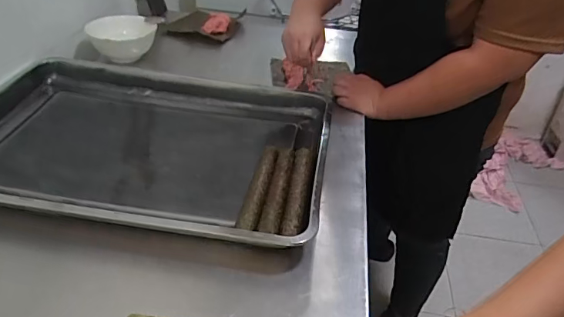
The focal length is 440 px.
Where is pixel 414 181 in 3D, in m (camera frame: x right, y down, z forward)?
(0.297, 0.053, 0.982)

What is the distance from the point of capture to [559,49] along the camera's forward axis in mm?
687

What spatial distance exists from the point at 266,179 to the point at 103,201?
0.23m

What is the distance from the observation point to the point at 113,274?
0.54 meters

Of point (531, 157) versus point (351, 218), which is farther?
point (531, 157)

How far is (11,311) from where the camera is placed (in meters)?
0.48

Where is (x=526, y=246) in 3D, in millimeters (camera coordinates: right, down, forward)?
(948, 342, 1693)

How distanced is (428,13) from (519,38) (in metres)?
0.17

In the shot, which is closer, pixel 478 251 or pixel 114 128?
pixel 114 128

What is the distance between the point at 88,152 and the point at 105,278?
259 mm

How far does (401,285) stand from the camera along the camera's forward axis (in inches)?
48.04

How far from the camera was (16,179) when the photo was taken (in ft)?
2.10

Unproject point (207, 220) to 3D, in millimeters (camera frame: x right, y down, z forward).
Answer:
(-103, 86, 602)

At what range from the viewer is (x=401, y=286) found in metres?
1.22

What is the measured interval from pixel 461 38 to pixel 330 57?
409 millimetres

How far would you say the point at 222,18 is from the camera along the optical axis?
119.3cm

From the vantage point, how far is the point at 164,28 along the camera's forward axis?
1.13 meters

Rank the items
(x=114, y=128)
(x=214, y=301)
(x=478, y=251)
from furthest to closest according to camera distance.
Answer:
(x=478, y=251) > (x=114, y=128) > (x=214, y=301)

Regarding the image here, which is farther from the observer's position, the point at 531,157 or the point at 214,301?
the point at 531,157

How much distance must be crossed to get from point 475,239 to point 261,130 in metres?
1.28

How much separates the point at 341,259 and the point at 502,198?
1.57 meters

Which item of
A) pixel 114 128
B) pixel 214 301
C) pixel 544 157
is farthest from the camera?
pixel 544 157

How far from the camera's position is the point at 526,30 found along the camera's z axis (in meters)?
0.67
